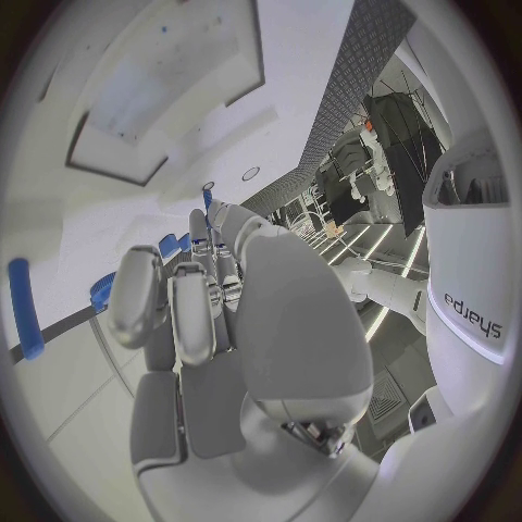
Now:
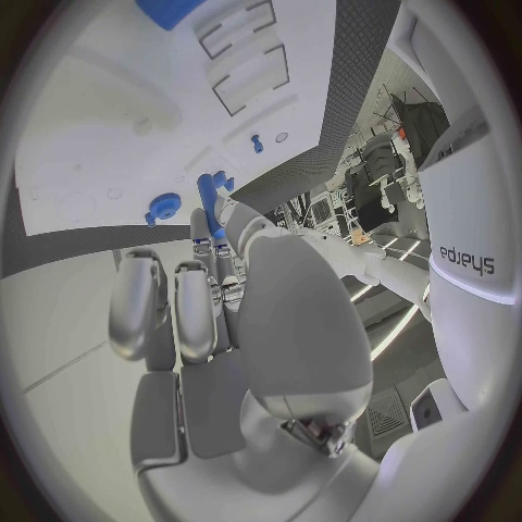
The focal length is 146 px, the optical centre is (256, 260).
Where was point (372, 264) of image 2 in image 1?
[359, 282]
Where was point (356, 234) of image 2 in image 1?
[329, 227]
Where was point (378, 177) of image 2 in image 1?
[349, 173]
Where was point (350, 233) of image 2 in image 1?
[324, 227]
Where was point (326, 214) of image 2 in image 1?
[299, 213]
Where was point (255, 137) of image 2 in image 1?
[209, 186]
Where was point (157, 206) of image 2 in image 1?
[99, 294]
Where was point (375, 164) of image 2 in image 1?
[345, 160]
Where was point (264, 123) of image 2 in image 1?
[222, 163]
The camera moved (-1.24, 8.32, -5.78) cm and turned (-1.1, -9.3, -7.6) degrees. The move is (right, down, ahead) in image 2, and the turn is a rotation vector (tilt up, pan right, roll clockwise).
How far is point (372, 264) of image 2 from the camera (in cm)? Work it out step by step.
In image 1: (359, 282)
Lens distortion: too large to triangulate
Estimated depth ~ 40.1 cm
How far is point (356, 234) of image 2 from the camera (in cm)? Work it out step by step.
In image 1: (329, 227)
Lens distortion: too large to triangulate
Estimated depth ~ 333.0 cm
